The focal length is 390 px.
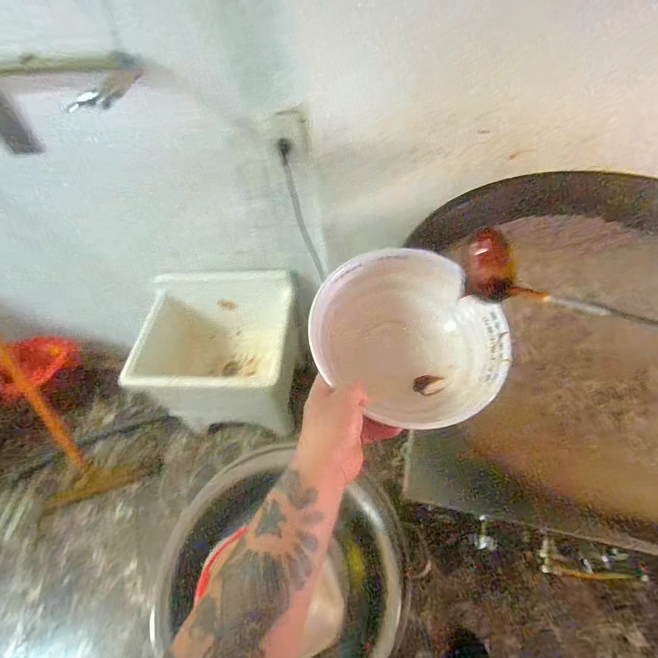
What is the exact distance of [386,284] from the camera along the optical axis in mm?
475

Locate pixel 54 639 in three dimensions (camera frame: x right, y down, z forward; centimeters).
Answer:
(-88.9, 100.7, 125.7)

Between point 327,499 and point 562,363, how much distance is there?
0.512 meters

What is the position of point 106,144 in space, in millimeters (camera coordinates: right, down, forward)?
(-634, -526, 1107)

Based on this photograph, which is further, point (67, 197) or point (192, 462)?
point (192, 462)

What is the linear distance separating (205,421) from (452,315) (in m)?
1.396

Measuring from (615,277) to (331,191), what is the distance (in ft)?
2.204

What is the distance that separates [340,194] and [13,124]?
0.885 meters

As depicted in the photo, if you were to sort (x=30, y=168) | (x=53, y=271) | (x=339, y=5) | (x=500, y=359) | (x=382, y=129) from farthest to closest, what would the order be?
1. (x=53, y=271)
2. (x=30, y=168)
3. (x=382, y=129)
4. (x=339, y=5)
5. (x=500, y=359)

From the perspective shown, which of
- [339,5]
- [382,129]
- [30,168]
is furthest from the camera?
[30,168]

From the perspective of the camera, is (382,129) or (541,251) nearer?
(541,251)

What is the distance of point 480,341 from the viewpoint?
45.6cm

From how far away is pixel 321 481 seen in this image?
0.321 meters

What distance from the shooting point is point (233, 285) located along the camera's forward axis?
1.443 meters

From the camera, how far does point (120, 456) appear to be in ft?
5.685

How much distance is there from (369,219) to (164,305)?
825mm

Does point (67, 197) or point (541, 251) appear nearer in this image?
point (541, 251)

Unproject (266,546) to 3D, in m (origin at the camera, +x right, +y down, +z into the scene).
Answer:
(-0.046, 0.162, 0.289)

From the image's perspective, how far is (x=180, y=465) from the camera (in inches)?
62.58

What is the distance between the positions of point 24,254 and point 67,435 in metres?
0.741

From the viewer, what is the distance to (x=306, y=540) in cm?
30.0

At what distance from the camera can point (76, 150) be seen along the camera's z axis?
3.695 feet

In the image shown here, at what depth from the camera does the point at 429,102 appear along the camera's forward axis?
2.815ft
